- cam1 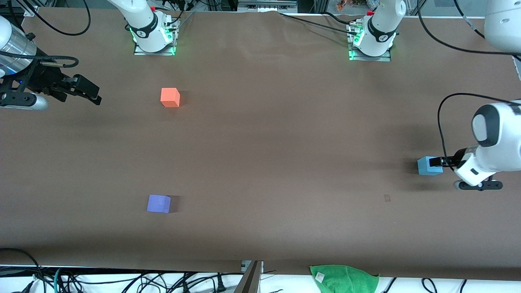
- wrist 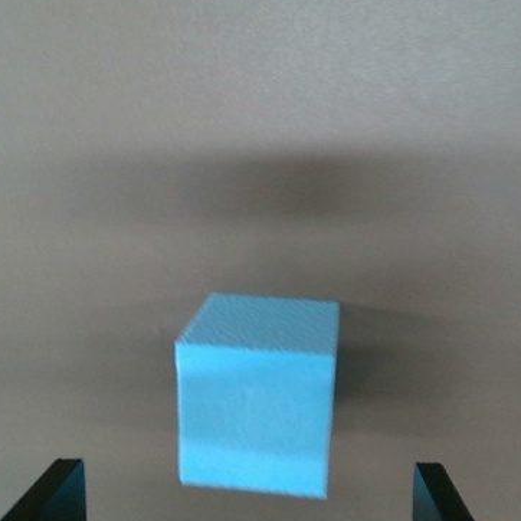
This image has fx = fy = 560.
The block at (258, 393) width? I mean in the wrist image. ~58 mm.
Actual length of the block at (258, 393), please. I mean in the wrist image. ~85 mm.
